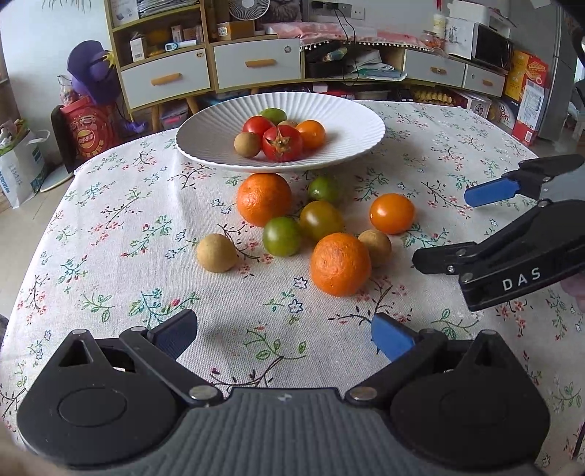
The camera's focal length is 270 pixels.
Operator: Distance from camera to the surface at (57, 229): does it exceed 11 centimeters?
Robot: yes
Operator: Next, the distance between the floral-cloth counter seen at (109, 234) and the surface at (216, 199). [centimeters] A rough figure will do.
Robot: 11 centimeters
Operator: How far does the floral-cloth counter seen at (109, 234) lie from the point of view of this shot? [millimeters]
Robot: 212 millimeters
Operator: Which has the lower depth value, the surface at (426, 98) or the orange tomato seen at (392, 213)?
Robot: the orange tomato seen at (392, 213)
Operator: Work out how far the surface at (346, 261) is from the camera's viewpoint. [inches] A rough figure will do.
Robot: 6 inches
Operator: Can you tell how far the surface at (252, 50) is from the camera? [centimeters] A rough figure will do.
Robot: 87 centimeters
